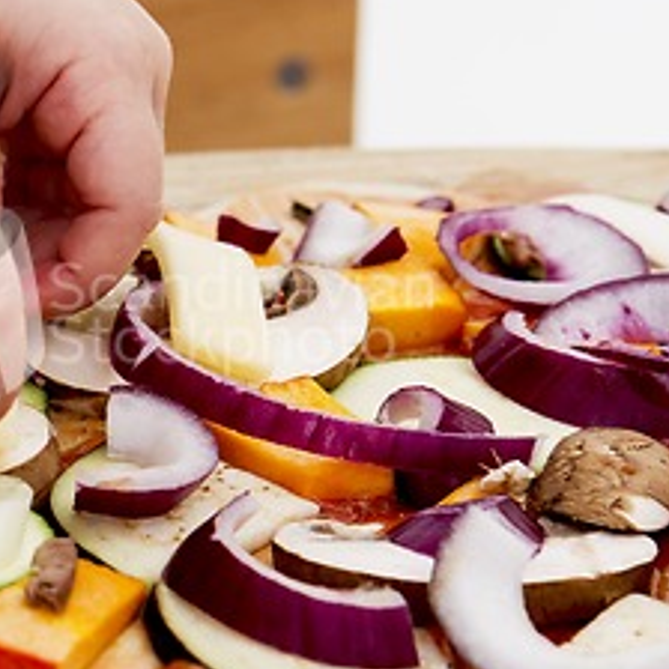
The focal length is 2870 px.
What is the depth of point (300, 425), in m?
0.516
